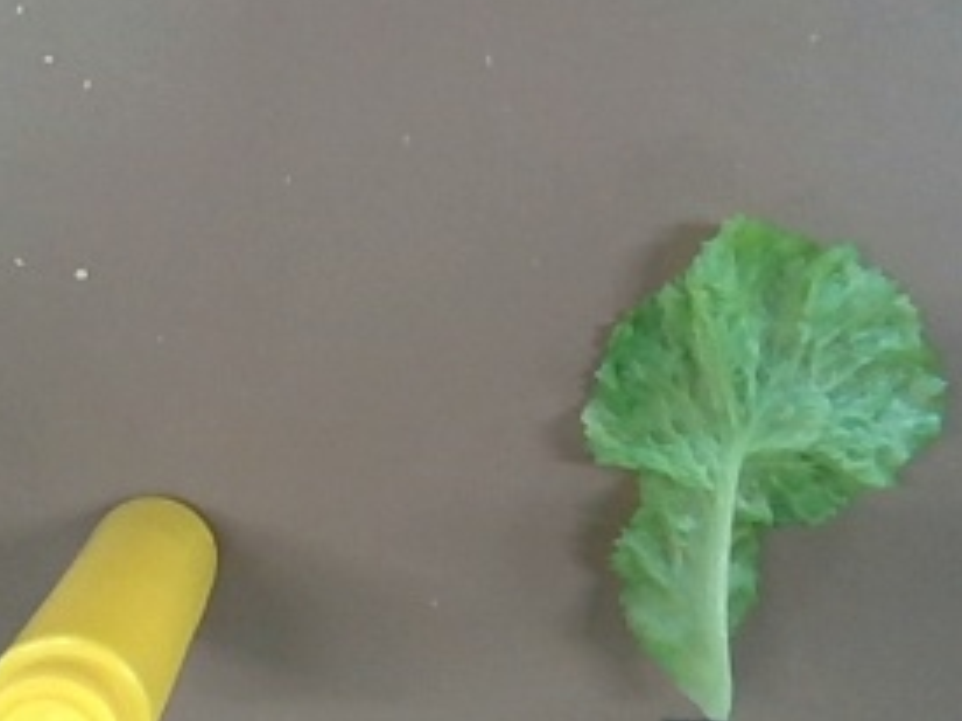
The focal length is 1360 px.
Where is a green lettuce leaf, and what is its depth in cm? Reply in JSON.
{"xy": [767, 390], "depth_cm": 47.1}
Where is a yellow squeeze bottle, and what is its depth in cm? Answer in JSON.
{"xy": [78, 691], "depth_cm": 35.4}
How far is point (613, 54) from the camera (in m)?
0.475
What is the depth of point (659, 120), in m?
0.478
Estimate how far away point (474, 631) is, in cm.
50.5
